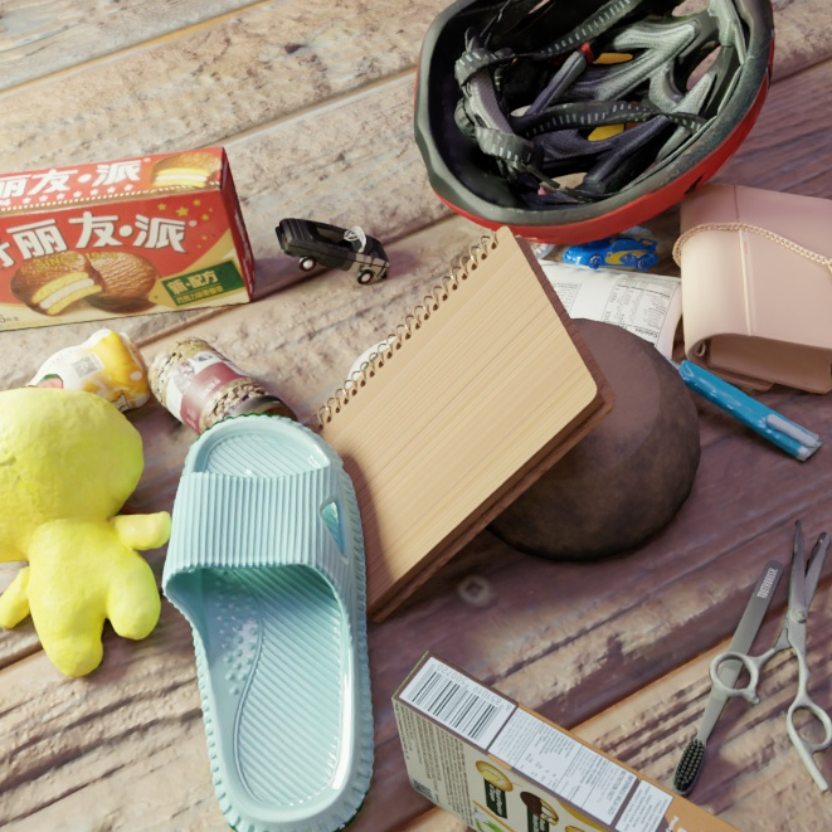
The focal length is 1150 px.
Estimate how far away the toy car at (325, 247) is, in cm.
91.6
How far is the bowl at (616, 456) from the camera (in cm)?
73.5
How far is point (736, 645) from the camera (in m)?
0.653
